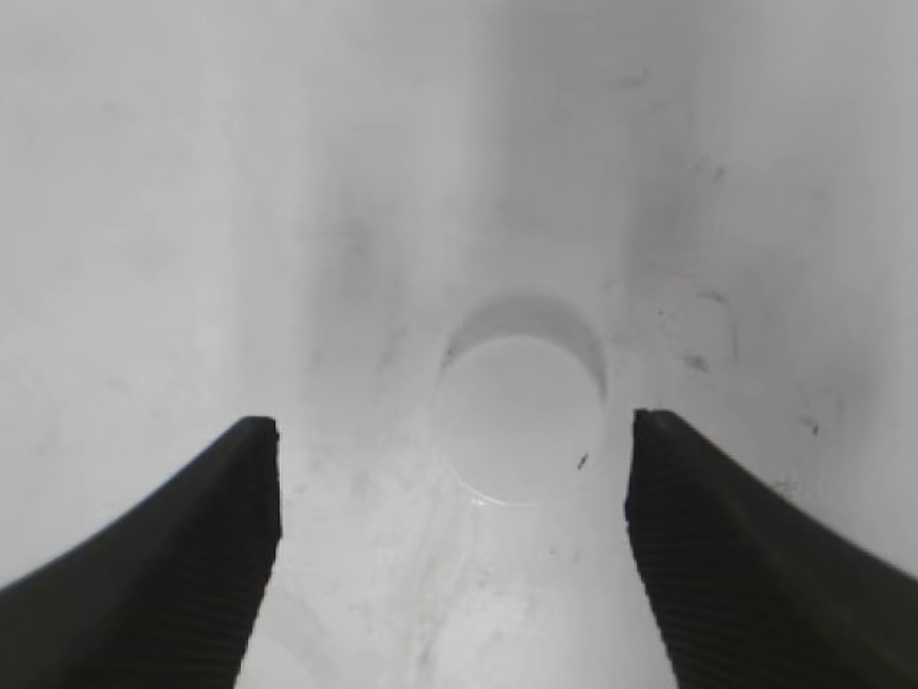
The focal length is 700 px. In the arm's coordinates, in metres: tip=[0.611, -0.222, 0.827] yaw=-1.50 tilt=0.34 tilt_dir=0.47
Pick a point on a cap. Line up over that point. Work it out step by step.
Cap: at (519, 416)
Going straight down, the gripper lands at: (476, 408)
Offset right in the image ≈ 0.010 m
Offset up in the image ≈ -0.002 m
Image right, in the arm's axes = (cos(yaw), sin(yaw)) = (cos(-1.50), sin(-1.50)) = (0.071, -0.997)
Image up, in the arm's axes = (-sin(yaw), cos(yaw)) = (0.997, 0.071)
Move = offset right × image right + offset up × image up = 0.010 × (0.071, -0.997) + (-0.002) × (0.997, 0.071) = (-0.001, -0.010) m
Target = tip + move = (0.611, -0.222) + (-0.001, -0.010) = (0.610, -0.232) m
Distance to move = √((-0.001)² + (-0.010)²) = 0.010 m
Lined up before the move (within 0.02 m)? 0.010 < 0.02, so yes
